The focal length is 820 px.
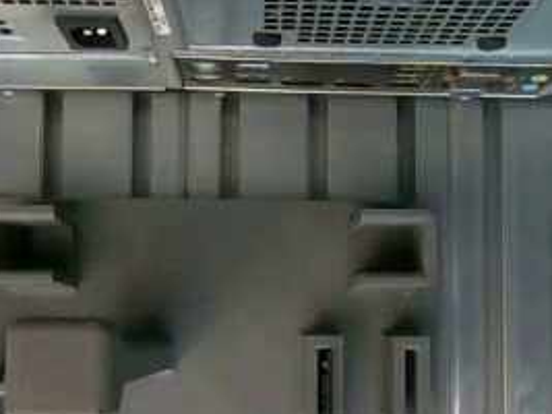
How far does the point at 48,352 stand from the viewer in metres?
0.215

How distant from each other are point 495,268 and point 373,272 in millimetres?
60

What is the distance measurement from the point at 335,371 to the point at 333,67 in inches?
4.79

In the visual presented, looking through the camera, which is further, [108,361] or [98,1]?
[98,1]

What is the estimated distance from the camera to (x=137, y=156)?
1.223 feet

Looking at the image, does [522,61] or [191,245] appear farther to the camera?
[191,245]

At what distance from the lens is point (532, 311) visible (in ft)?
1.196

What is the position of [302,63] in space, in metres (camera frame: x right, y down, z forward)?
(0.011, -0.056, 0.333)

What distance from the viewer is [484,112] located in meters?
0.378

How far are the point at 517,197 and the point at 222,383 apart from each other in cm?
15.7

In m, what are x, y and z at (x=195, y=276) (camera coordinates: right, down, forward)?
(-0.035, 0.031, 0.358)

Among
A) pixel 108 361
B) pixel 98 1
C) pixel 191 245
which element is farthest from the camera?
pixel 191 245

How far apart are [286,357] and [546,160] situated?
14.8 cm

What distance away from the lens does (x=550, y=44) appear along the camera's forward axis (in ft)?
1.013

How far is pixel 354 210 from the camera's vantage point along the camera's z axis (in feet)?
1.196

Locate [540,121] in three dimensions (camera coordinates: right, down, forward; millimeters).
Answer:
(120, -38, 378)

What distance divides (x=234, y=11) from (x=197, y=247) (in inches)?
4.60

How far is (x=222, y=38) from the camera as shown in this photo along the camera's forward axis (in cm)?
30.5

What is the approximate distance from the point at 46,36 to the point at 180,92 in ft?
0.210

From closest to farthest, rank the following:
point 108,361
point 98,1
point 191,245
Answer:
point 108,361
point 98,1
point 191,245

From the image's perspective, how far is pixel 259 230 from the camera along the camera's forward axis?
362mm

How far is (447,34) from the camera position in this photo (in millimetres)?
298
